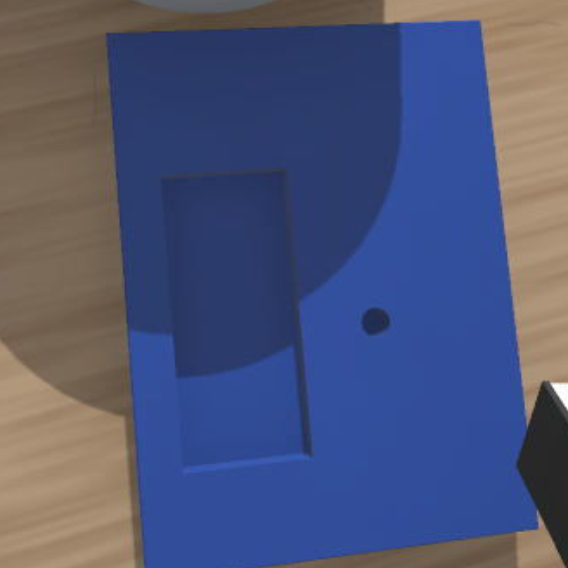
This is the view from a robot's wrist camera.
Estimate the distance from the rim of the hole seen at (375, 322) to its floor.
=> 6 mm
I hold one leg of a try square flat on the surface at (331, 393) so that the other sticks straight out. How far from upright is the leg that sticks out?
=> 0°
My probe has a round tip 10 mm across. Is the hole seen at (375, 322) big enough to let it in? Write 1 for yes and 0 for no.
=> 0
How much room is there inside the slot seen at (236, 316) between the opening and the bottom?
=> 5 mm
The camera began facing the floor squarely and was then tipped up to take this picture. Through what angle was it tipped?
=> 11°
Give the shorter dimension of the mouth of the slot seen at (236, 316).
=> 31 mm
